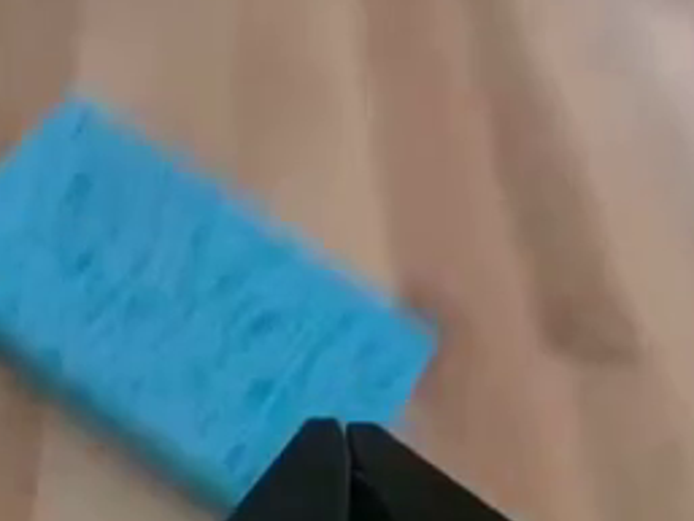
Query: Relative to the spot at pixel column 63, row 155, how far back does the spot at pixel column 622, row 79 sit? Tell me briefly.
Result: Close to 15.7 cm.
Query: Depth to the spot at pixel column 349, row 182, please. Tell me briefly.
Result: The camera is 25.5 cm from the spot at pixel column 349, row 182.
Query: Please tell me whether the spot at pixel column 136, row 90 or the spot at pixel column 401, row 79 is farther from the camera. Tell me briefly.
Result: The spot at pixel column 401, row 79 lies farther out.
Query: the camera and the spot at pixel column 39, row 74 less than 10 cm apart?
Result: No
